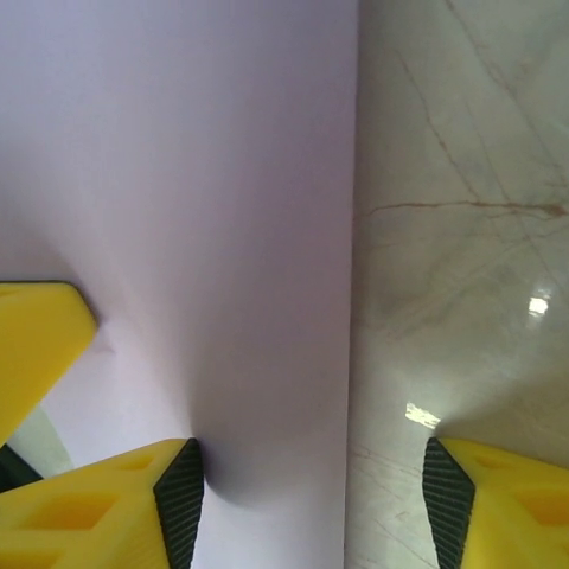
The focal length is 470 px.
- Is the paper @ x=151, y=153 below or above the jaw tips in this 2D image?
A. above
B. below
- A. above
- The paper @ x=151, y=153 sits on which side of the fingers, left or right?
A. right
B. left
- B. left
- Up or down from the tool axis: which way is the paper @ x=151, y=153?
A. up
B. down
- A. up
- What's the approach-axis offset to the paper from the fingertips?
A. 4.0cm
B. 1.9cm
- B. 1.9cm
